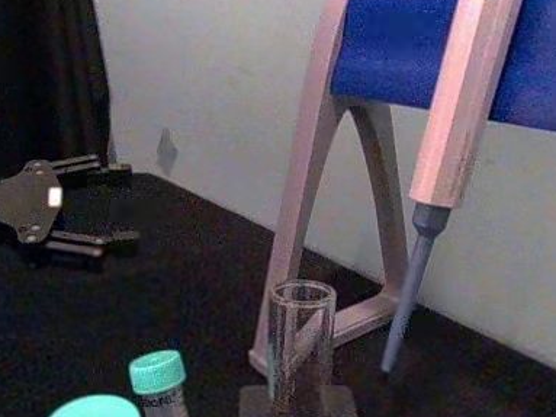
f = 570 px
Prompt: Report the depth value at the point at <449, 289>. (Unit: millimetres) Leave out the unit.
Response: 494

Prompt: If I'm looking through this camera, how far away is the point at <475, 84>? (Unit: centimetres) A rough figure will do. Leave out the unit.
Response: 27

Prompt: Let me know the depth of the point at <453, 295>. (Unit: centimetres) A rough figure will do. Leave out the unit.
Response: 49

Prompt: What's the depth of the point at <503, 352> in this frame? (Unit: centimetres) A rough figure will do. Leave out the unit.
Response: 44

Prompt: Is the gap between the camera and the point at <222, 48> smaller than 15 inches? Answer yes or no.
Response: no

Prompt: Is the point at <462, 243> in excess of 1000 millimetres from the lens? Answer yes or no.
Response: no

